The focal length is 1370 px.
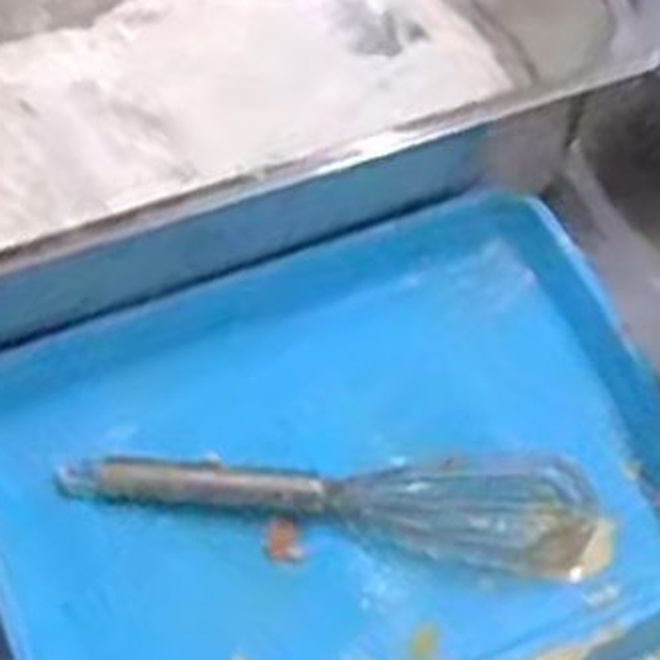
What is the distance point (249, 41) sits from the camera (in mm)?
1059

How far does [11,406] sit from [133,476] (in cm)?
8.8

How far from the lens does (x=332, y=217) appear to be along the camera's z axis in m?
0.885

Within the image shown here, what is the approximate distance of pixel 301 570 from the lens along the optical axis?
80.3 centimetres

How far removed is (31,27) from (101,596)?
44.4cm

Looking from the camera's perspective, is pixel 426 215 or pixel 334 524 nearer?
pixel 334 524

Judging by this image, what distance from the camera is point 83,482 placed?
2.702ft

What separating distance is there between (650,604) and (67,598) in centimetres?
33.3

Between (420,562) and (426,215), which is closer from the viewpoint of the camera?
(420,562)

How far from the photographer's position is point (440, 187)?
0.895 m

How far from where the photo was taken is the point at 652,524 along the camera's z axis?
82.1 centimetres

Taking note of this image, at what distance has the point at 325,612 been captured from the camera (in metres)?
0.797

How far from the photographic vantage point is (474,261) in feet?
2.985

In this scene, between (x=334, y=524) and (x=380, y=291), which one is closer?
(x=334, y=524)

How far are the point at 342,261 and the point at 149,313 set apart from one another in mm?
127

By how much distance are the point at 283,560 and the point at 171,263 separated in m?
0.200

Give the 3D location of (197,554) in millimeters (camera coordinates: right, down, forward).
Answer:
(-78, 133, 809)

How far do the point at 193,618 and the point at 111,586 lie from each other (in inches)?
2.04

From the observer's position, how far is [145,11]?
1047 millimetres

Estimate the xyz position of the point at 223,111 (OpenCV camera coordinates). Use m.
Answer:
(-0.079, -0.163, 1.058)

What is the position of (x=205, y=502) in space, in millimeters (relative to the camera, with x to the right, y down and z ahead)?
(-74, 103, 817)
